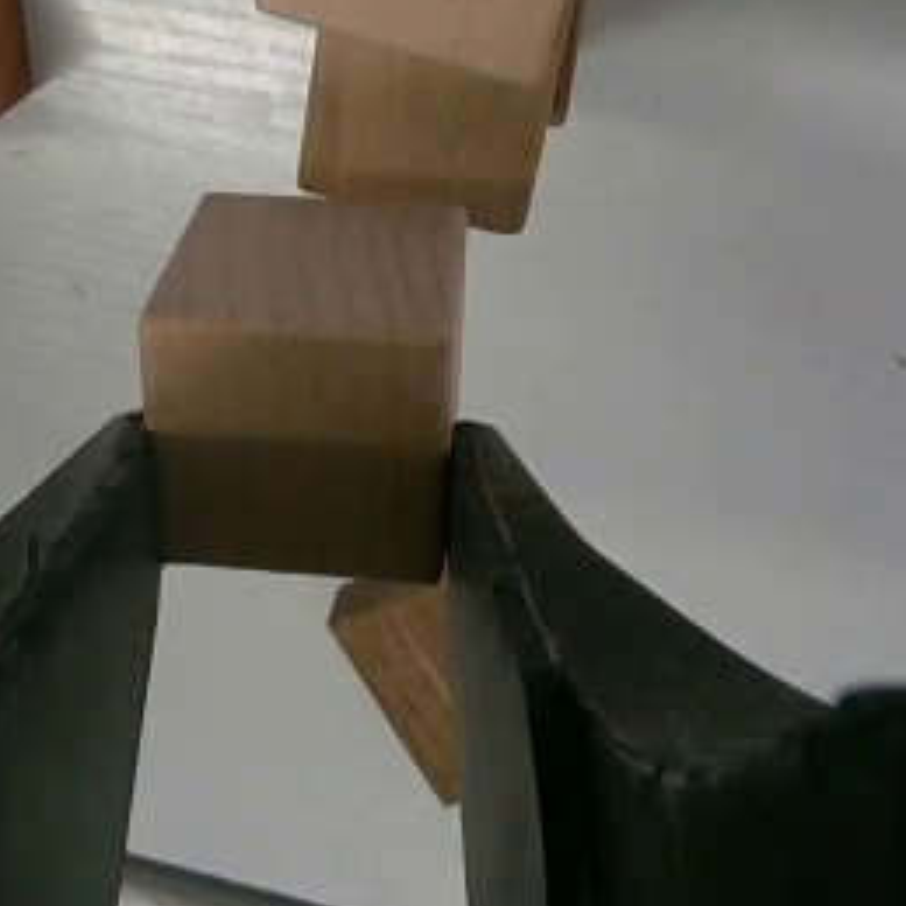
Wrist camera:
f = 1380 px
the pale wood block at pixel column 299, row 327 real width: 3.0 centimetres.
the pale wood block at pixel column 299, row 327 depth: 12.7 centimetres.
